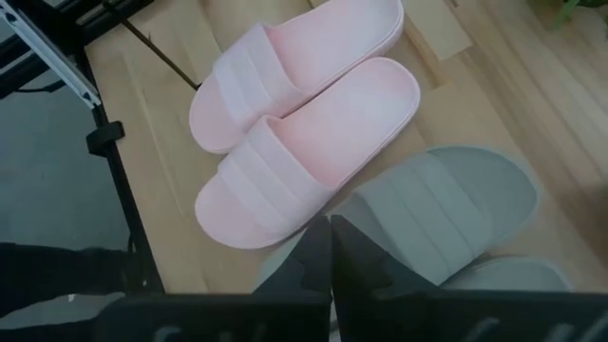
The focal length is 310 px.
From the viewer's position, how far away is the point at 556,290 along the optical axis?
24.1 centimetres

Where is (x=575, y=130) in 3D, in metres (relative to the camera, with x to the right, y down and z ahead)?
(0.286, -0.044, 0.319)

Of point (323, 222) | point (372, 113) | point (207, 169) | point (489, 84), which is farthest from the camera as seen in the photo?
point (207, 169)

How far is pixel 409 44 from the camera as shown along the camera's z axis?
373mm

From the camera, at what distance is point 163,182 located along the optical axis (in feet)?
1.38

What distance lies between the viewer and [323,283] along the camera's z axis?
62 mm

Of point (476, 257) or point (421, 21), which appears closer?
point (476, 257)

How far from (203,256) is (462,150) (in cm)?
31.7

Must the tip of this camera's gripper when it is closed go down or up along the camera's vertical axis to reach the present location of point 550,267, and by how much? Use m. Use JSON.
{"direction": "down", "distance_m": 0.059}

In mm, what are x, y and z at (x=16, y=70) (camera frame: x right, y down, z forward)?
(-468, -169, 506)

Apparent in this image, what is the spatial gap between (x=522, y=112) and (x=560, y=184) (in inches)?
3.32

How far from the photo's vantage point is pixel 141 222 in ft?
1.38

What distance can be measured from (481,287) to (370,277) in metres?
0.23

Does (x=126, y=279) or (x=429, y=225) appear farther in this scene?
(x=126, y=279)

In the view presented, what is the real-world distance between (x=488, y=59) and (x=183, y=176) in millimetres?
400

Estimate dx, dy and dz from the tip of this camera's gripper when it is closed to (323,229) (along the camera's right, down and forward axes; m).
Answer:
(-0.004, -0.002, -0.018)

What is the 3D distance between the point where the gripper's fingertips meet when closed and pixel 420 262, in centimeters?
15.5

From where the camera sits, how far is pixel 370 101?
295 millimetres

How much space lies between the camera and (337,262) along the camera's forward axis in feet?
0.27

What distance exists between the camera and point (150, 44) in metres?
0.46

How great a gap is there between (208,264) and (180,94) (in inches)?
9.36

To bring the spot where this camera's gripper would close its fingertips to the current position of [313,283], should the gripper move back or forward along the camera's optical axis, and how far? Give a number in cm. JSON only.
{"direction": "back", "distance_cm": 4.8}

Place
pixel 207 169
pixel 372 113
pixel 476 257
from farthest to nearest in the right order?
pixel 207 169
pixel 372 113
pixel 476 257

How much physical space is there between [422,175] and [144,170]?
363 millimetres

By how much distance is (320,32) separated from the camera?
0.32m

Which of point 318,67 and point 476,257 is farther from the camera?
point 318,67

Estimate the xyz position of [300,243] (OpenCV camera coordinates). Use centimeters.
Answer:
(0.0, 1.9, 8.1)
